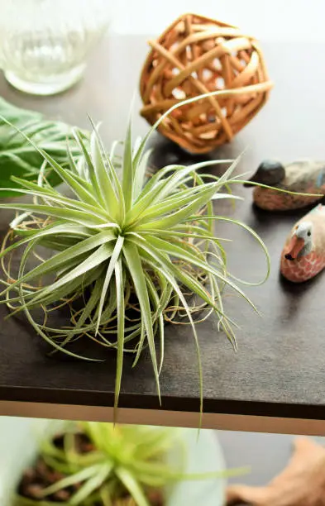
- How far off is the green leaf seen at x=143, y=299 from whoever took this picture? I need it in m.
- The distance from the camera to the green leaf seen at x=143, y=299 comes out to 0.613 meters.
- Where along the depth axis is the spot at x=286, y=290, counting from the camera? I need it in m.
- Measured from the camera, the spot at x=286, y=290 is 0.700 meters away.
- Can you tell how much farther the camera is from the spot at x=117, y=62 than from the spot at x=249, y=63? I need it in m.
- The spot at x=117, y=62 is more remote from the camera than the spot at x=249, y=63 by 0.155 meters.
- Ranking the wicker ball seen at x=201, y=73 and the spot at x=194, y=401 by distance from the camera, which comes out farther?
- Of the two, the wicker ball seen at x=201, y=73 and the spot at x=194, y=401, the farther is the wicker ball seen at x=201, y=73.
